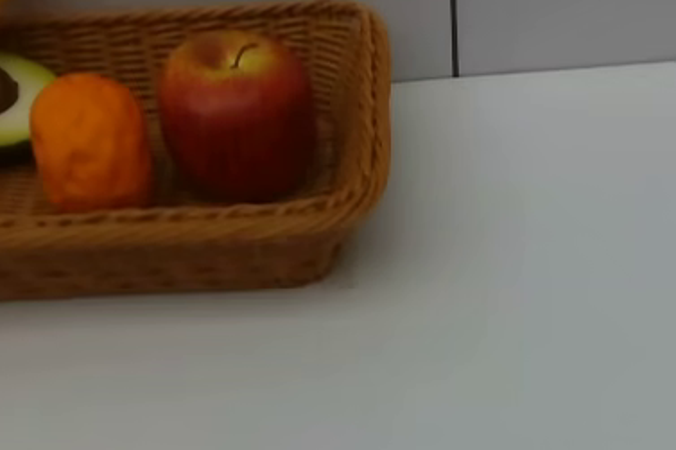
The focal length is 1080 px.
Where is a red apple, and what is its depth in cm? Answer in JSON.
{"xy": [234, 92], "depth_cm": 53.1}
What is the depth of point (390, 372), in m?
0.509
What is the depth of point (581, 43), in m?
0.661
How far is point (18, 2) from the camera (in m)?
0.620
